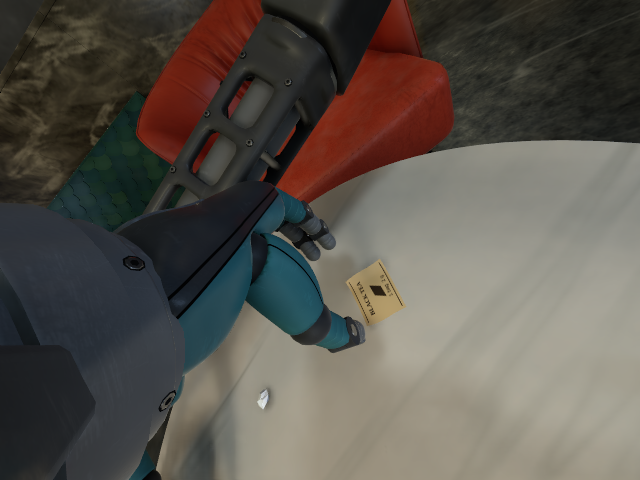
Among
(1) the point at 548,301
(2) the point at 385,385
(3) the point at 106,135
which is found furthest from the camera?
(3) the point at 106,135

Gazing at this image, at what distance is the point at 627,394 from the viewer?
123 mm

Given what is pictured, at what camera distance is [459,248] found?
199 millimetres

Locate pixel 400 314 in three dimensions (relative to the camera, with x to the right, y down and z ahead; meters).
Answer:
(0.070, 0.065, 0.203)

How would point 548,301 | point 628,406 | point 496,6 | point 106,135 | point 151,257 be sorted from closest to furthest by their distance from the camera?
point 151,257, point 628,406, point 548,301, point 496,6, point 106,135

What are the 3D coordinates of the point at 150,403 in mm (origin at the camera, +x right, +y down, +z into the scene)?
(-30, 29, 42)

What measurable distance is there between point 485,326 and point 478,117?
3.257 feet

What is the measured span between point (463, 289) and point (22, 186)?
9.036ft

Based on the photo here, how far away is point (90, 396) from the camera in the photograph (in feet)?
0.106

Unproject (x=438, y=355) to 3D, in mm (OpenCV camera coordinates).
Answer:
(89, 87, 175)

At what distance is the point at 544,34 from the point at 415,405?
135.4cm

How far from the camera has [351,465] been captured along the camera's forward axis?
177mm

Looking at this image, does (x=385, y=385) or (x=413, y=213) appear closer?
(x=385, y=385)

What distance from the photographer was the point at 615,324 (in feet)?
0.442

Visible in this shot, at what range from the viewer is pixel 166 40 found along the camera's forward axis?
4.821 feet

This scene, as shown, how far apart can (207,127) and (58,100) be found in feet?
7.167

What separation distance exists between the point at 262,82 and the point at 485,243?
21.7 centimetres

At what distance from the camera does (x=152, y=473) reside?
18.7 centimetres

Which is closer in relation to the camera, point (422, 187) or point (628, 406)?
point (628, 406)

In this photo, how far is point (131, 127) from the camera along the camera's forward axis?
5.527ft

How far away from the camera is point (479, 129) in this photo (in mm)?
845

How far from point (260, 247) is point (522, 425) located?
186 millimetres

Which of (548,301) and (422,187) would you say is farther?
(422,187)
